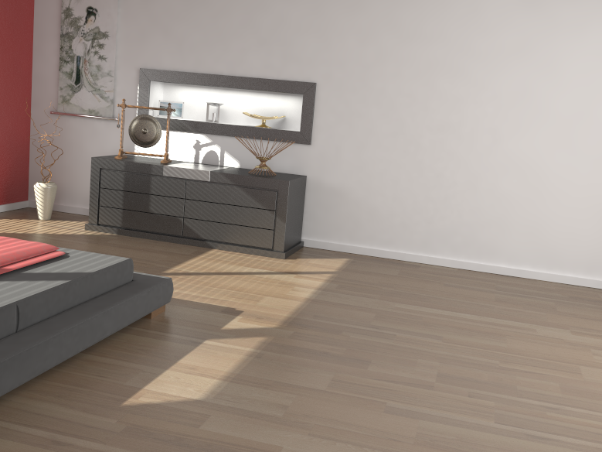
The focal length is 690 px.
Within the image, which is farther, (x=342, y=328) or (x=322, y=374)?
(x=342, y=328)

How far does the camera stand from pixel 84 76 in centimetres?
614

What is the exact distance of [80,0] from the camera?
605 cm

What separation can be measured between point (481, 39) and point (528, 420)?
130 inches

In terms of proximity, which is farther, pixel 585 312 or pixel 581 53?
pixel 581 53

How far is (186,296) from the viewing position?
4.11 m

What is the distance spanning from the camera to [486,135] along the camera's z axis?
529cm

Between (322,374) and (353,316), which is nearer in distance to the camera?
(322,374)

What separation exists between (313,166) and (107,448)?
367 centimetres

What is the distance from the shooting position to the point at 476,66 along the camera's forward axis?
5.24 m

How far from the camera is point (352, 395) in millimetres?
2918

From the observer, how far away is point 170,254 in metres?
5.13

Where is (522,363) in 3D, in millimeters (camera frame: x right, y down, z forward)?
(1121, 692, 3469)

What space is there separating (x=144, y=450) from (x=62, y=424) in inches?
13.5

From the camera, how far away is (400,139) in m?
5.48

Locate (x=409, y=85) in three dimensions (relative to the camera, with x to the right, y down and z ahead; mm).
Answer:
(861, -1115, 5397)

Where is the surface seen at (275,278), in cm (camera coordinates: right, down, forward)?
(-17, 36, 471)

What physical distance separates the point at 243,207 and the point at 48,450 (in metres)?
3.19

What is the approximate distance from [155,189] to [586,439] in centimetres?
380

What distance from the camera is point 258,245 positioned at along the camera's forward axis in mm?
5343

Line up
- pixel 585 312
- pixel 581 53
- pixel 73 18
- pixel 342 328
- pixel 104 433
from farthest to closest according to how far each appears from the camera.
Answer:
pixel 73 18
pixel 581 53
pixel 585 312
pixel 342 328
pixel 104 433

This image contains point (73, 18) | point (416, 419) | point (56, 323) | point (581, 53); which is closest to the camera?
point (416, 419)

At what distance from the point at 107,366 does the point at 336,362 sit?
41.0 inches
